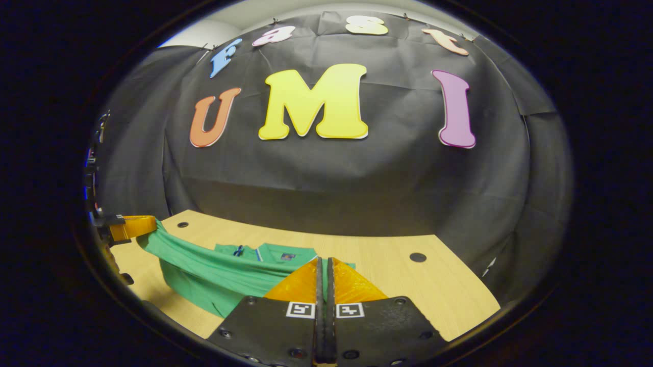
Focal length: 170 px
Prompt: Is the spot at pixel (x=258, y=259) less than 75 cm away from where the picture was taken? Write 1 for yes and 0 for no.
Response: 1

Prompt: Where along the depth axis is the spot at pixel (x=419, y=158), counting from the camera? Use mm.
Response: 419 mm

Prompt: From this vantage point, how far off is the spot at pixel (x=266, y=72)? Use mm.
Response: 471 mm

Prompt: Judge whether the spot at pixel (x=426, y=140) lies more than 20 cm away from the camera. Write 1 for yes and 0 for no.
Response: 1

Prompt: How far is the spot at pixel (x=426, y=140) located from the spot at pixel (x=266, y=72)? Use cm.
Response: 66.9 cm

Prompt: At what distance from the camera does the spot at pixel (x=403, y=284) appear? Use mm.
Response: 292 mm

